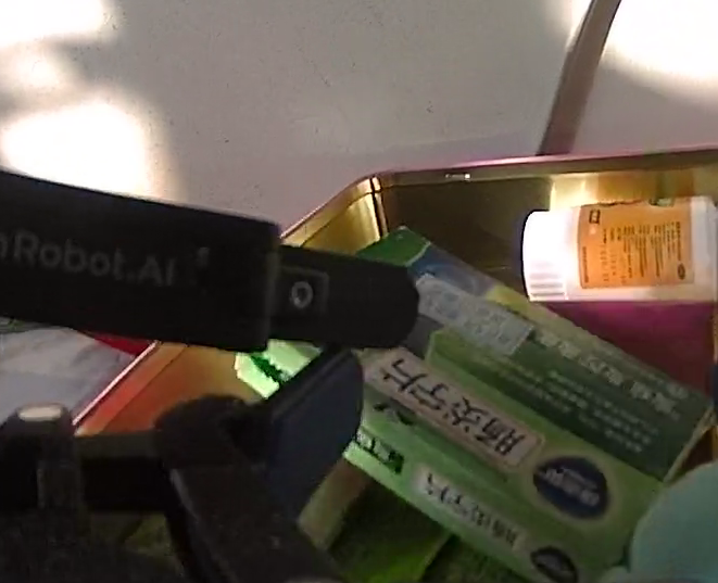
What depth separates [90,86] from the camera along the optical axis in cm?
49.1

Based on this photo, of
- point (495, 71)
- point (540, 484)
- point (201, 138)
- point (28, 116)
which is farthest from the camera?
point (28, 116)

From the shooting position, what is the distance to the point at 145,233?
0.116 m

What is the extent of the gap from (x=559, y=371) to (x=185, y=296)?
0.473 ft

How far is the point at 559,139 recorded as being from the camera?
404 mm

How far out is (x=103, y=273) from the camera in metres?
0.114

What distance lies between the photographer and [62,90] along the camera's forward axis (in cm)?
50.1

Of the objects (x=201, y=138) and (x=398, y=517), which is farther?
(x=201, y=138)

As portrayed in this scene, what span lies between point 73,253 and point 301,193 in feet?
1.207

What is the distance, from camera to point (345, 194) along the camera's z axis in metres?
0.394

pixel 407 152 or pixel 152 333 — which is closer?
pixel 152 333

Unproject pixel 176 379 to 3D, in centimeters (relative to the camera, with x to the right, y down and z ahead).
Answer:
(-6.6, 3.2, 28.7)

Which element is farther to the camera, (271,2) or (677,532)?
(271,2)

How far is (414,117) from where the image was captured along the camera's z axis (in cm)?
42.7

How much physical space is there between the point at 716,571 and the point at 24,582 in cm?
14.5

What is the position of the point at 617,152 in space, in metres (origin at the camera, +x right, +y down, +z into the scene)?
(0.122, -0.065, 0.365)

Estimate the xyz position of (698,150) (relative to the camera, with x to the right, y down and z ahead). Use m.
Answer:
(0.156, -0.064, 0.347)

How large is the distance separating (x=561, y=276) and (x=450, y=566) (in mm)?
170

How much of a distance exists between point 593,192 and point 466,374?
18.1 cm

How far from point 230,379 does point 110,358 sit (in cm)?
15.0

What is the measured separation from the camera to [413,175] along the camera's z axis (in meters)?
0.409

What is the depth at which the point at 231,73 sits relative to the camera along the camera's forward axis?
0.452 m

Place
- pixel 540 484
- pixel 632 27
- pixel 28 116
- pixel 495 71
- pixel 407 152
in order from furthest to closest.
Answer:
pixel 28 116 → pixel 407 152 → pixel 495 71 → pixel 632 27 → pixel 540 484
